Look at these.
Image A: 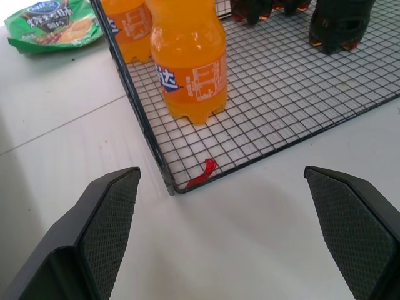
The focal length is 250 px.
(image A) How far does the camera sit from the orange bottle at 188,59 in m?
0.186 m

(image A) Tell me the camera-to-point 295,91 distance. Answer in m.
0.260 m

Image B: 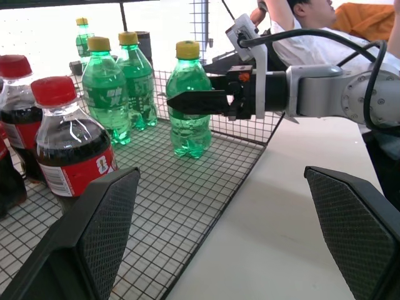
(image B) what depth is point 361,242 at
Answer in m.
0.068 m

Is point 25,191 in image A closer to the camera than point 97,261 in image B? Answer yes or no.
no

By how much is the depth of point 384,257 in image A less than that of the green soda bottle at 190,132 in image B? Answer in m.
0.279 m

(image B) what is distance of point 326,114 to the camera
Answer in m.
0.267 m

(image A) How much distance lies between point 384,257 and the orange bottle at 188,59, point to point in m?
0.166 m

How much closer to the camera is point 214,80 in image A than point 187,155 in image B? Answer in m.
0.167 m

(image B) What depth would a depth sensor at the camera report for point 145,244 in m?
0.250 m

